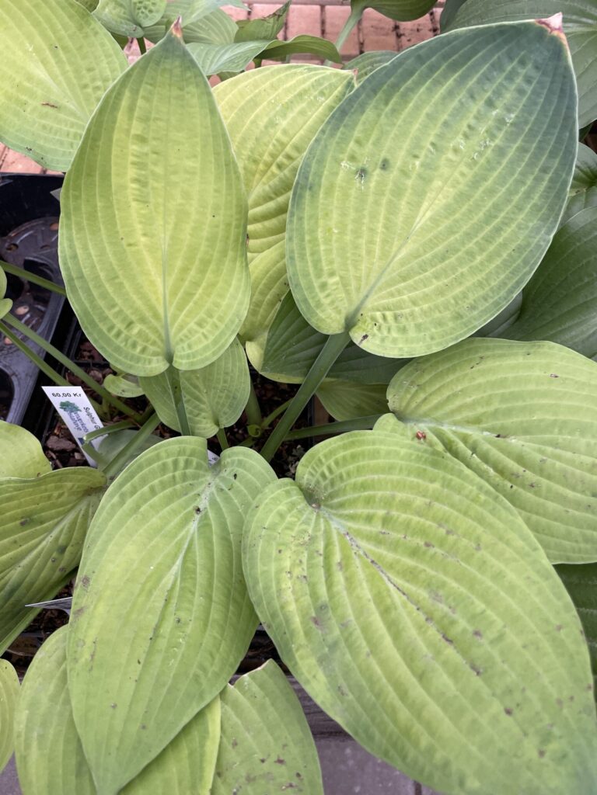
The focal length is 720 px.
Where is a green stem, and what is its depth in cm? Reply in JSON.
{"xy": [305, 390], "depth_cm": 47.9}
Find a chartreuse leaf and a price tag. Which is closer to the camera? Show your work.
Chartreuse leaf: at (155, 222), depth ≈ 38.0 cm
Price tag: at (75, 413), depth ≈ 50.3 cm
Depths: 38.0 < 50.3
Closer to the camera: chartreuse leaf
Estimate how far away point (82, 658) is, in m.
0.360
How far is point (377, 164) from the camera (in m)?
0.384
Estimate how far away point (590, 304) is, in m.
0.453
